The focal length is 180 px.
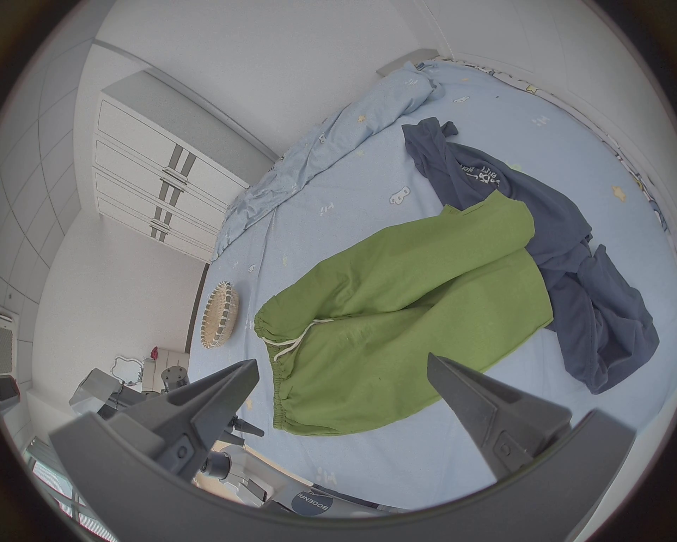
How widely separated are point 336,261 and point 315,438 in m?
0.34

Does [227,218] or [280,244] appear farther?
[227,218]

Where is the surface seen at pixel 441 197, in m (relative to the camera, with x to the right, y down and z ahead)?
(0.195, -0.140, 0.303)

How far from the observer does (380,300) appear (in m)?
0.26

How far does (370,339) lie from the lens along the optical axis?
10.52 inches

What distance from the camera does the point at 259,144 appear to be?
4.508 ft

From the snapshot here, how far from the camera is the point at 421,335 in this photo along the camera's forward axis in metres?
0.20

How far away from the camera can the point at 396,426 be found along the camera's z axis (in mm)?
212

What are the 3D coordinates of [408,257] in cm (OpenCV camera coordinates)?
(8.2, -1.7, 20.7)

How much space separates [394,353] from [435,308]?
77mm

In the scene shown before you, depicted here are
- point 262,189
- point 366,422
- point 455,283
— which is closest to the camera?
point 455,283

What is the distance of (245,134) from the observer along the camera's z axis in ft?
4.17

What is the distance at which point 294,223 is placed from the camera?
1.982 feet

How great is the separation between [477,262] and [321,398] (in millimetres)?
319

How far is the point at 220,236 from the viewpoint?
1140 mm

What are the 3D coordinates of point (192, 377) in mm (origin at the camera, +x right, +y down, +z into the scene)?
(-825, 600, 773)

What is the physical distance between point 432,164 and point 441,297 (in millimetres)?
294

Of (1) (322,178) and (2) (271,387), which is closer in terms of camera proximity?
(2) (271,387)

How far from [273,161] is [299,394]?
1.86 m

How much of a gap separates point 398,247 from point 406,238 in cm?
1.6

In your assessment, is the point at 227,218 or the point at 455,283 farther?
the point at 227,218

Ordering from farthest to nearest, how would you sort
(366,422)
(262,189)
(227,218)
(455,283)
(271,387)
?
1. (227,218)
2. (262,189)
3. (271,387)
4. (366,422)
5. (455,283)

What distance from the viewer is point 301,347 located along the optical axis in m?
0.35
